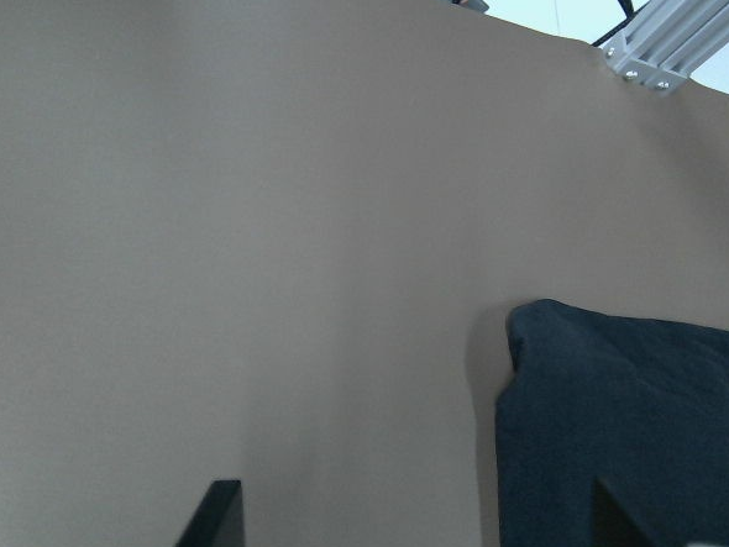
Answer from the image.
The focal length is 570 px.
**Question:** What's the distance from my viewpoint to the surface at [615, 287]?
**Answer:** About 40.2 cm.

**Question:** If I drew a straight line from the surface at [409, 164] to the surface at [615, 287], how long would it be?
**Answer:** About 17.1 cm.

**Question:** Depth to the surface at [110, 126], please.
**Answer:** About 32.2 cm.

**Question:** Estimate the distance that separates the surface at [135, 179] and the surface at [334, 152].
**Answer:** About 11.9 cm.

**Question:** how far away is the surface at [410, 114] from the camera in this shot
**Answer:** About 39.4 cm.

